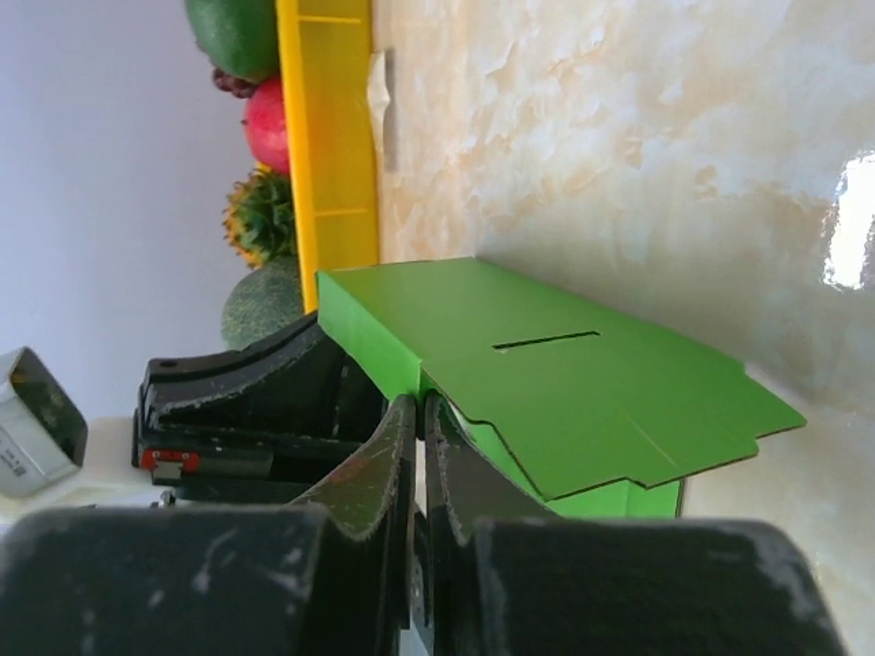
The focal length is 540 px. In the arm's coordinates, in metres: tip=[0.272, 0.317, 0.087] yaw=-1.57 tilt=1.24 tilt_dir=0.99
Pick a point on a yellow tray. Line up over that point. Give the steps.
Yellow tray: at (323, 33)
Going straight down, the gripper lands at: (634, 367)
Error right in the picture ≈ -0.256 m
Error up in the picture ≈ 0.138 m
Picture right, in the arm's axes = (cos(yaw), sin(yaw)) = (cos(-1.57), sin(-1.57)) = (0.001, -1.000)
Picture up, in the arm's axes = (-sin(yaw), cos(yaw)) = (1.000, 0.001)
Move = error right · picture right + error up · picture up = -0.256 · (0.001, -1.000) + 0.138 · (1.000, 0.001) = (0.138, 0.256) m
New position = tip + move = (0.272, 0.317) + (0.138, 0.256) = (0.410, 0.573) m
Distance to move = √(0.138² + 0.256²) = 0.291 m
Lined up already (within 0.02 m)? 0.291 ≥ 0.02, so no
